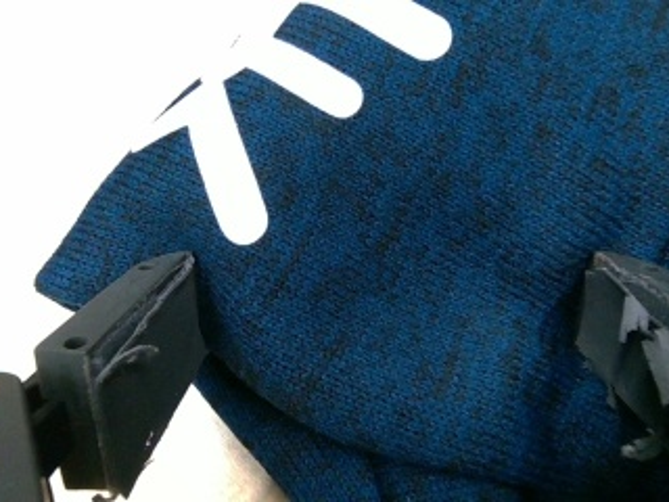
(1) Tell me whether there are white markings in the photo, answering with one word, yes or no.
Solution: Yes
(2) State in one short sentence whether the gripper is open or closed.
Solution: The gripper is open.
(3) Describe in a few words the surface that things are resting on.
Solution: A pale, brightly lit surface
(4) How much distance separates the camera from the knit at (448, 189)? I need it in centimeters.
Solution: 11.4 cm
